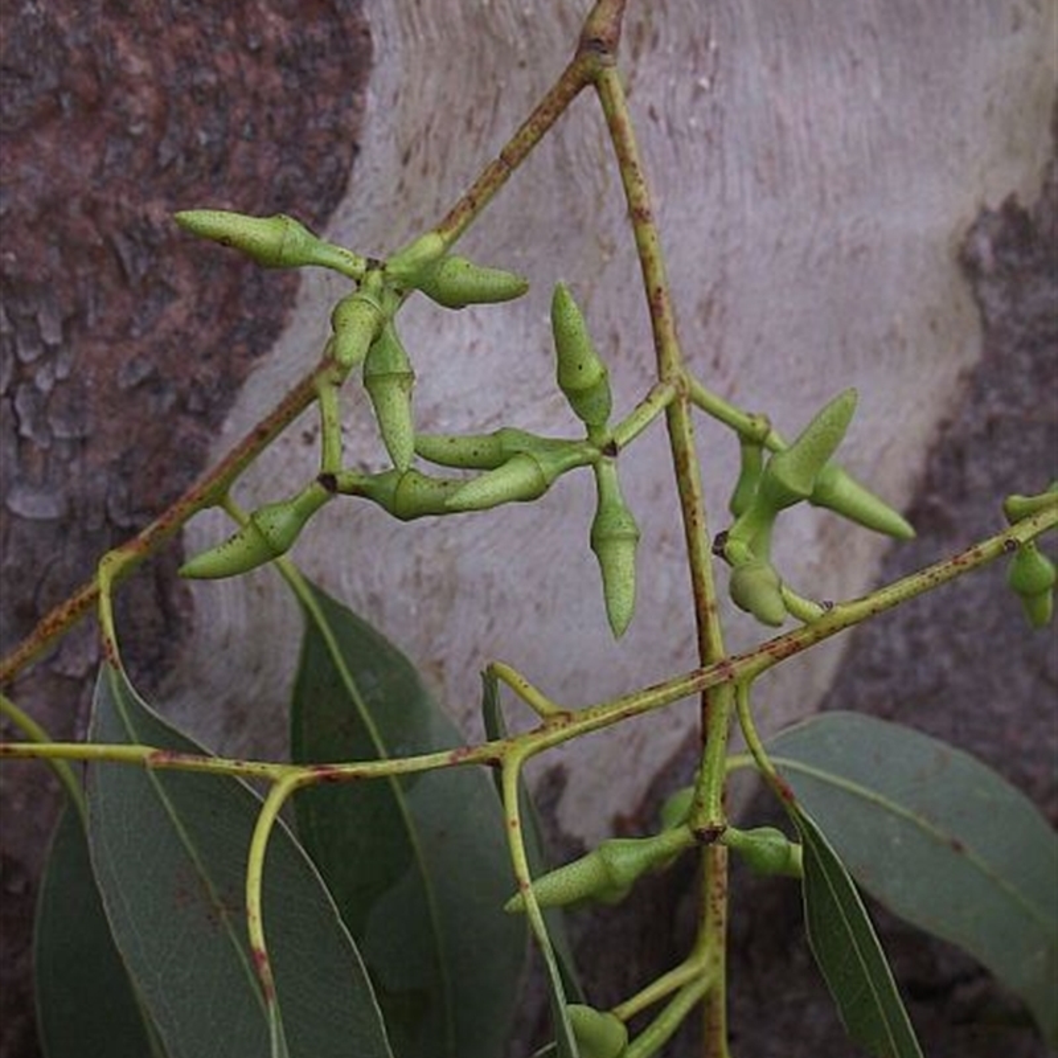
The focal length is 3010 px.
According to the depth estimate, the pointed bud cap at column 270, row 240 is 29.4 cm from the camera.
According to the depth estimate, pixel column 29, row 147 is 35.4 cm from the camera.
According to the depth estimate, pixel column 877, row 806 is 38.5 cm from the camera.
